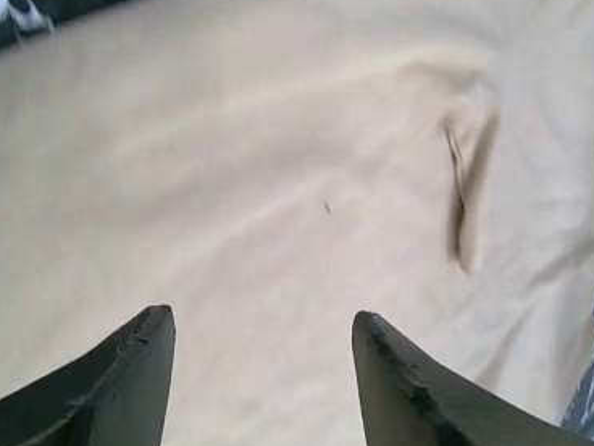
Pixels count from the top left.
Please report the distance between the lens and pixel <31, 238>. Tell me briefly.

Depth: 0.188 m.

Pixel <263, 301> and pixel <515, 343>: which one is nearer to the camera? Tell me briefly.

Pixel <263, 301>, by the look of it.

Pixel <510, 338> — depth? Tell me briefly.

I'd estimate 0.450 m.

